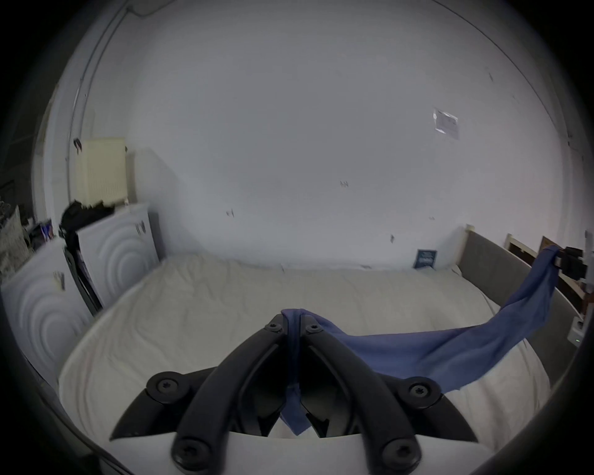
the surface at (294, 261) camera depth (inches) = 42.2
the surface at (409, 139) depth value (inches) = 30.2
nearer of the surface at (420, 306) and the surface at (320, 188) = surface at (420, 306)
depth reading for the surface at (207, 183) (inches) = 37.1
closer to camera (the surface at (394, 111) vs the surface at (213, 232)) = surface at (394, 111)
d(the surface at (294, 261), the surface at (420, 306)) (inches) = 29.3
